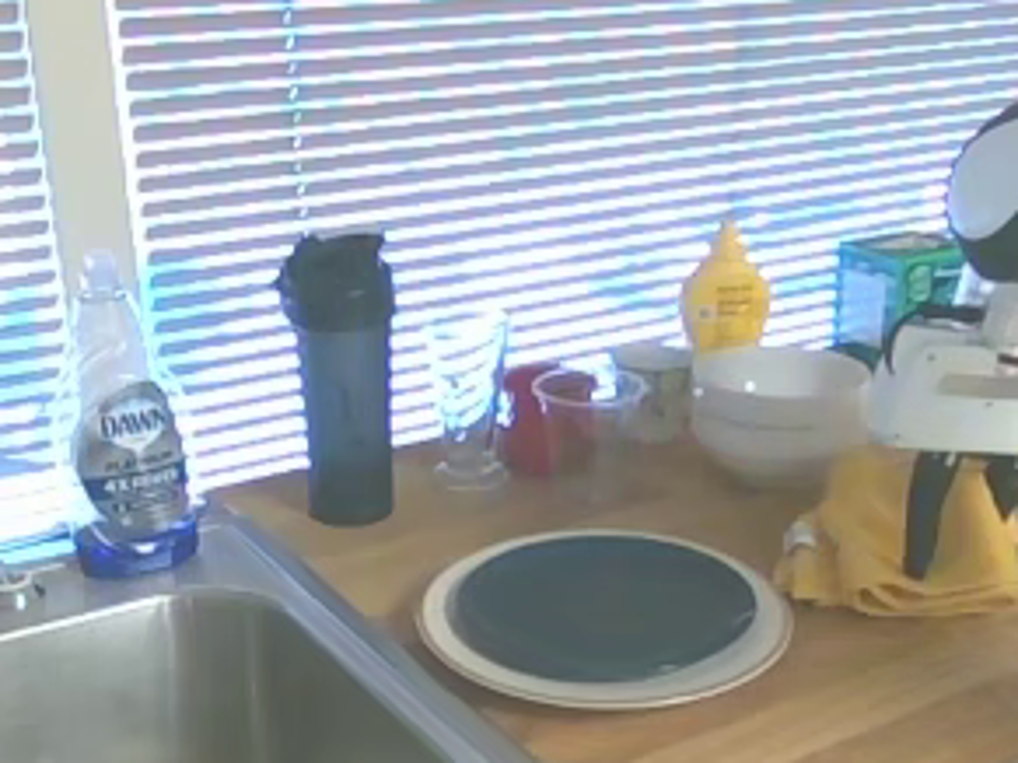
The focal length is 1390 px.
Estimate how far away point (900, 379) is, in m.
0.912
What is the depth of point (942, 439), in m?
0.937
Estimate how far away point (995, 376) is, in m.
0.936
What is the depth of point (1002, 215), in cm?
78.1
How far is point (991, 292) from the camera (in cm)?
91.1
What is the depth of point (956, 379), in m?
0.925
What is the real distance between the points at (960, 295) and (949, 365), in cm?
5.8
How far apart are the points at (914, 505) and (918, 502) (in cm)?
0.5
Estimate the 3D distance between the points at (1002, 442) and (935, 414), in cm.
6.7
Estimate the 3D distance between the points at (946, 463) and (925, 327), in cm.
10.1
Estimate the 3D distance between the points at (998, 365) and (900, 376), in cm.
7.4
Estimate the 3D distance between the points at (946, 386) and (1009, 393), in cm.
5.6
